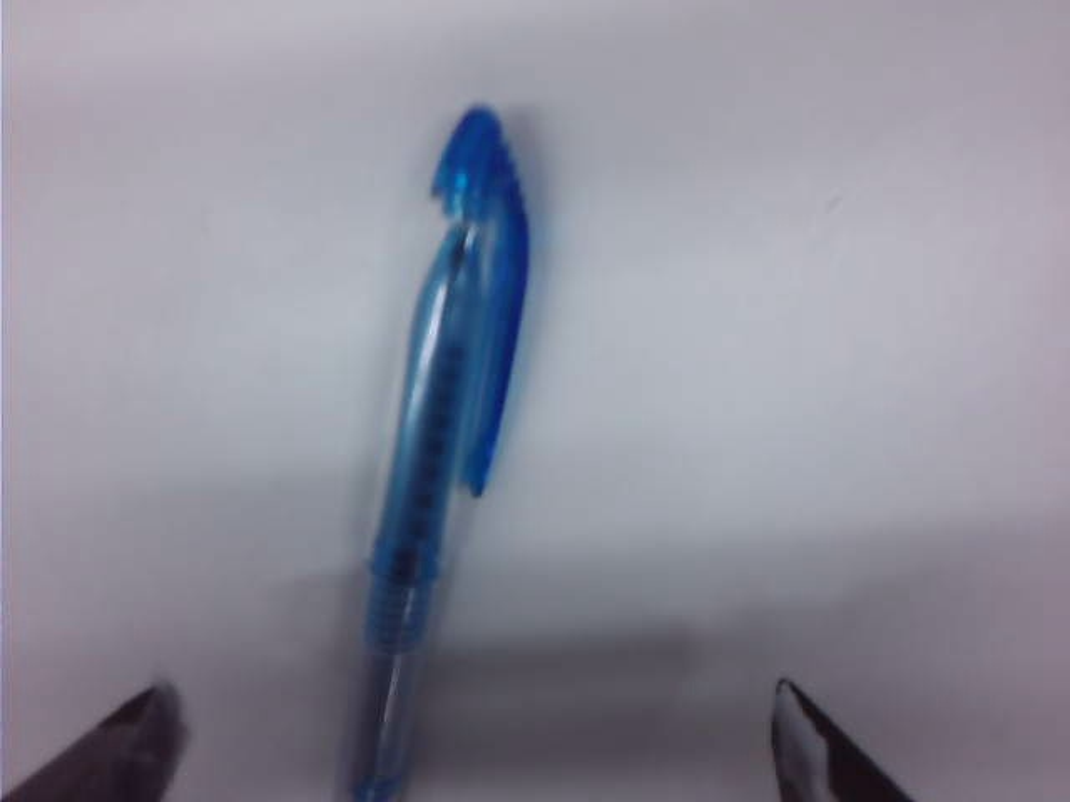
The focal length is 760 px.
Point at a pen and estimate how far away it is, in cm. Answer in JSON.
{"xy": [418, 552], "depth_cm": 12.1}
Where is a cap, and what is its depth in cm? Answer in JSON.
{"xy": [475, 284], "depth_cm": 11.0}
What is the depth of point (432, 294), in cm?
11.2
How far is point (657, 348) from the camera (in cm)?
12.1
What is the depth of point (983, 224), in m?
0.113
